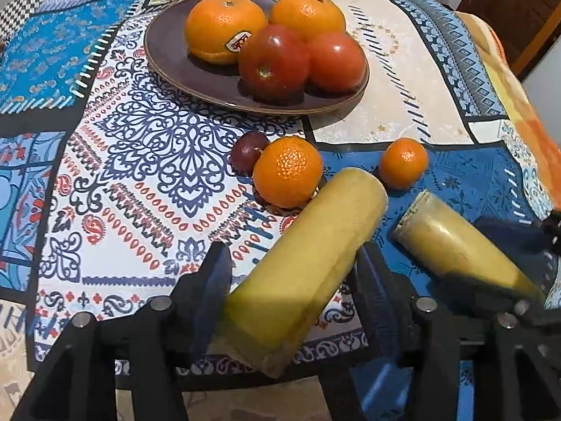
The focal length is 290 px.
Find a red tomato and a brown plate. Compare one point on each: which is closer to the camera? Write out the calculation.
Red tomato: pixel (273, 58), depth ~ 16.4 cm
Brown plate: pixel (206, 81), depth ~ 19.0 cm
Compare the depths: 16.4 < 19.0
Answer: red tomato
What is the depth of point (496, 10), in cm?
141.3
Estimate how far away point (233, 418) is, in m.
0.08
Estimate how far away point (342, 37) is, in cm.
19.0
